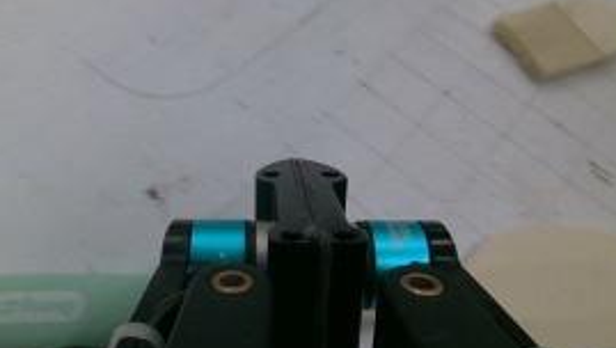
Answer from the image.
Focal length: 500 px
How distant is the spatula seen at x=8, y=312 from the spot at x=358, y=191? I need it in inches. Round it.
About 4 inches apart.

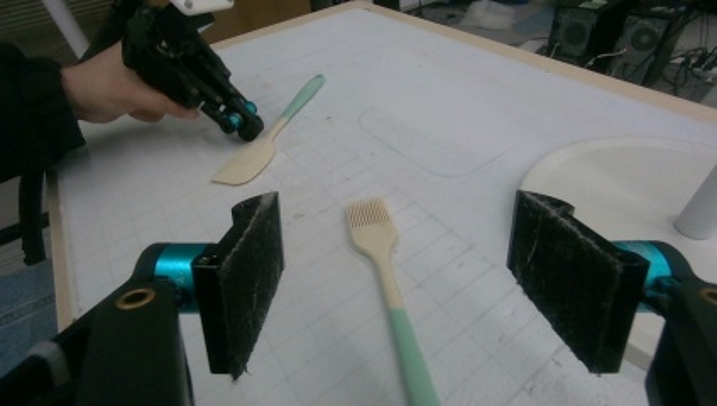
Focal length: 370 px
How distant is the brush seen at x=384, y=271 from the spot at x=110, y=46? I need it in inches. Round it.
About 13 inches apart.

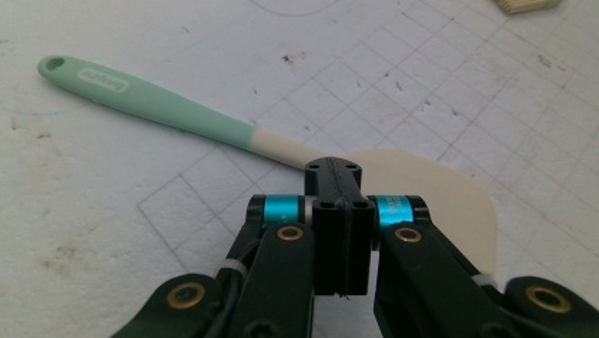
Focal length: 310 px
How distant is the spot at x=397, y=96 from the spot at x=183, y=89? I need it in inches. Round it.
About 4 inches apart.

